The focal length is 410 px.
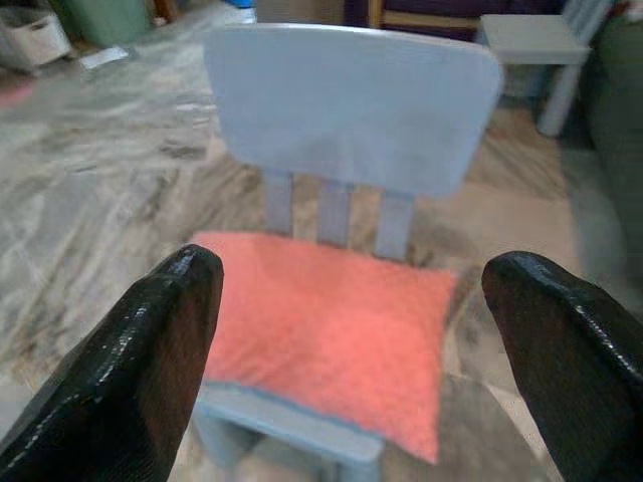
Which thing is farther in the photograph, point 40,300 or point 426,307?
point 40,300

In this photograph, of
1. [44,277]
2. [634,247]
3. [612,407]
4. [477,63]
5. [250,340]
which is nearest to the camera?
[612,407]

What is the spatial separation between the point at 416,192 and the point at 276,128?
0.202 meters

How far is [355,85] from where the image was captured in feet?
1.557

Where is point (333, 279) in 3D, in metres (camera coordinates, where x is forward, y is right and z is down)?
(0.561, 0.017, 0.057)

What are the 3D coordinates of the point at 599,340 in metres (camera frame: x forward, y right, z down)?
(0.065, 0.045, 0.016)

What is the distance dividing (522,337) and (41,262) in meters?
1.308

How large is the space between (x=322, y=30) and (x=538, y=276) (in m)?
0.443

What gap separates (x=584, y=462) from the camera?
6.9 centimetres

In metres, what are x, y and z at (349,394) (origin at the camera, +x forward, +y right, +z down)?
(0.461, 0.032, 0.176)

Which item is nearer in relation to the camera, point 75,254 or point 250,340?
point 250,340

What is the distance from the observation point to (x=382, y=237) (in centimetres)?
58.8

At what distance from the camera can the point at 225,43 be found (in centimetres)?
49.8

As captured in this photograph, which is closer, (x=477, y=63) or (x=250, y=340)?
(x=477, y=63)

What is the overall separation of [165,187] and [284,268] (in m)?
0.866

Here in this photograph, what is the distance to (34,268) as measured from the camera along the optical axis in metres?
1.104

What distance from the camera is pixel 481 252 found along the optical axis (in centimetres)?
105.2

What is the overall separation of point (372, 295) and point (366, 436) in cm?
16.9

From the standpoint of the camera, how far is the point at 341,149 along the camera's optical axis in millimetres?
529

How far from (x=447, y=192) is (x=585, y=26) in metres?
1.068

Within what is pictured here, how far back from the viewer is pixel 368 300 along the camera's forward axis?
0.531 meters

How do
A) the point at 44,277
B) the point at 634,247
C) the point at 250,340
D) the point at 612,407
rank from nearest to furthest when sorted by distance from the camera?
1. the point at 612,407
2. the point at 250,340
3. the point at 634,247
4. the point at 44,277

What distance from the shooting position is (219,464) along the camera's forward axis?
2.458ft
